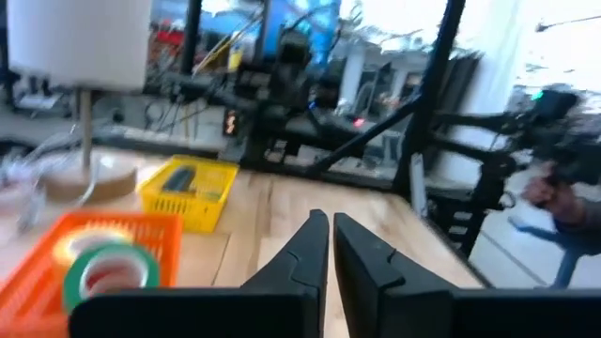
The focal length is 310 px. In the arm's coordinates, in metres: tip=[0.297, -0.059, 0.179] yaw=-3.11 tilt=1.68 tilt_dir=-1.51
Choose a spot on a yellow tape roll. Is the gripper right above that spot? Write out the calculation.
Yellow tape roll: pixel (82, 240)
Spot straight below the gripper: below the picture
Gap right in the picture ≈ -0.189 m
Gap up in the picture ≈ 0.153 m
Picture right, in the arm's axes = (cos(yaw), sin(yaw)) = (cos(-3.11), sin(-3.11)) = (-1.000, -0.032)
Picture up, in the arm's axes = (-sin(yaw), cos(yaw)) = (0.032, -1.000)
Move = gap right · picture right + gap up · picture up = -0.189 · (-1.000, -0.032) + 0.153 · (0.032, -1.000) = (0.194, -0.147) m
Target = tip + move = (0.297, -0.059) + (0.194, -0.147) = (0.491, -0.206) m
Distance to move = √(0.194² + (-0.147)²) = 0.243 m
Lined up (within 0.02 m)? 0.243 ≥ 0.02, so no
